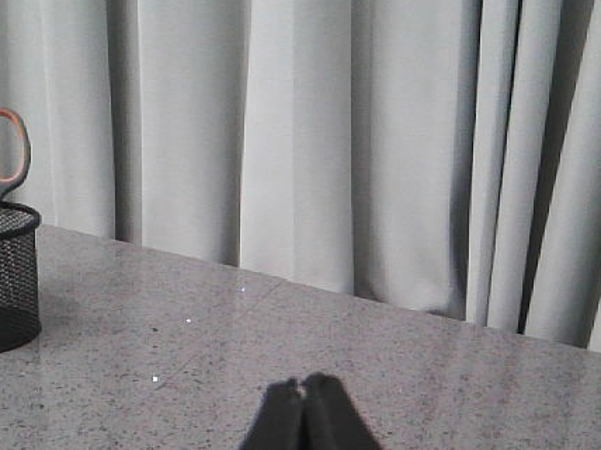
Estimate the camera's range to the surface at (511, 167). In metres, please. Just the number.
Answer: 0.620
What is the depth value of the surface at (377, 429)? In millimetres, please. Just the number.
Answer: 476
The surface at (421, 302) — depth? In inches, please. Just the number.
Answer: 27.7
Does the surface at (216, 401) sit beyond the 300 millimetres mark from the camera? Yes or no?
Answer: Yes
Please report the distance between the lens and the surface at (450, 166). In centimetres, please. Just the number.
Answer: 64.3
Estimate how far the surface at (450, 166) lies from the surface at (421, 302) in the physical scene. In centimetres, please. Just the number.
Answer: 14.8
